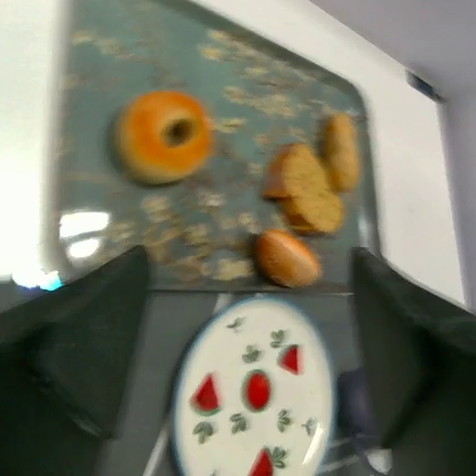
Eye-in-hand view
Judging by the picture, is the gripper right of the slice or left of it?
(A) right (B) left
A
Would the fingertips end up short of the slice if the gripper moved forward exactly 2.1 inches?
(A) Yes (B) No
B
